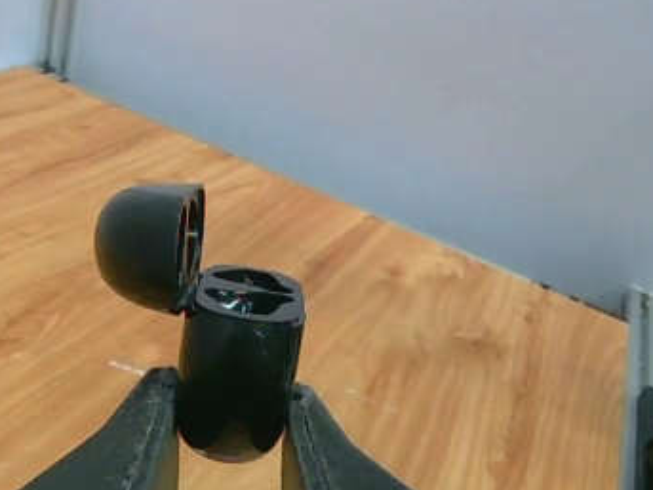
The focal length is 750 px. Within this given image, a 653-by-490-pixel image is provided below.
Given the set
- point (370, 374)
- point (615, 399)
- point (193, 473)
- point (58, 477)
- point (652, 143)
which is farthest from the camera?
point (652, 143)

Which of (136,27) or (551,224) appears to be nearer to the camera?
(551,224)

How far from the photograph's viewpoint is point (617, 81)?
744 millimetres

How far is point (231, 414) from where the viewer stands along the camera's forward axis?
0.385 ft

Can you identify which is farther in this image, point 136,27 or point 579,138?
point 136,27

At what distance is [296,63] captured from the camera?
842 millimetres

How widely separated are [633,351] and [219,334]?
620 mm

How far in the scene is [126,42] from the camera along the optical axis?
0.906m

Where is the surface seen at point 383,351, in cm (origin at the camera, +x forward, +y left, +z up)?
(54.5, -4.0, -7.8)

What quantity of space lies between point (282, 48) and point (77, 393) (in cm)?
53.8

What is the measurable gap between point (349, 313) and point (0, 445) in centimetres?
29.3

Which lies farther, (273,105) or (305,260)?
(273,105)

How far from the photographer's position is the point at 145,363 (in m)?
0.448

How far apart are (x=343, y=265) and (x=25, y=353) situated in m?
0.300

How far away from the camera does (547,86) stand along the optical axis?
0.765m

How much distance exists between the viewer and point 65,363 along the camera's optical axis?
1.392 ft

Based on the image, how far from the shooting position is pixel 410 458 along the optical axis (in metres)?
0.447

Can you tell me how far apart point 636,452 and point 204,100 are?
603 millimetres

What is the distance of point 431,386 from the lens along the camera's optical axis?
52.2 cm

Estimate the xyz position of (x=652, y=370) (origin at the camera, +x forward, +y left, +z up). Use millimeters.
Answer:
(645, -268, -106)

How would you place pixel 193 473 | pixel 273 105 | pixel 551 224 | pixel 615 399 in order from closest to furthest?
pixel 193 473 → pixel 615 399 → pixel 551 224 → pixel 273 105

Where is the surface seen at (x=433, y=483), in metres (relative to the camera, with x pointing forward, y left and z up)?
(0.434, -0.061, -0.139)

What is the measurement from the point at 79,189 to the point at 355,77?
1.117 ft
